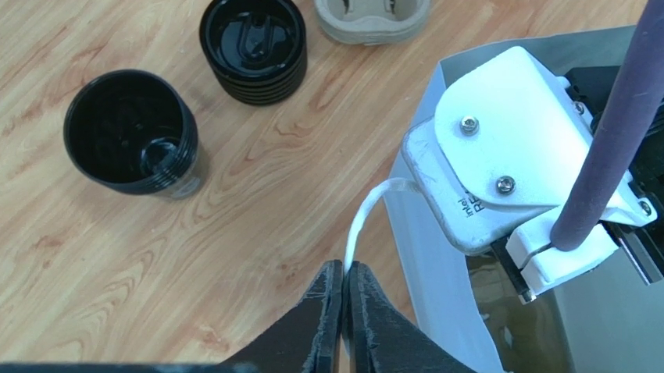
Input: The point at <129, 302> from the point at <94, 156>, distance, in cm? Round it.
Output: 15 cm
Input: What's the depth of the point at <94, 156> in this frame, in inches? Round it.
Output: 16 in
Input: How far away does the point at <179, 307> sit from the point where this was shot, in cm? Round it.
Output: 47 cm
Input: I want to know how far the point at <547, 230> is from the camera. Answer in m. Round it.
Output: 0.14 m
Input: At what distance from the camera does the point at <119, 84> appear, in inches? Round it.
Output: 15 in
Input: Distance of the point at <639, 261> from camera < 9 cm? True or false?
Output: false
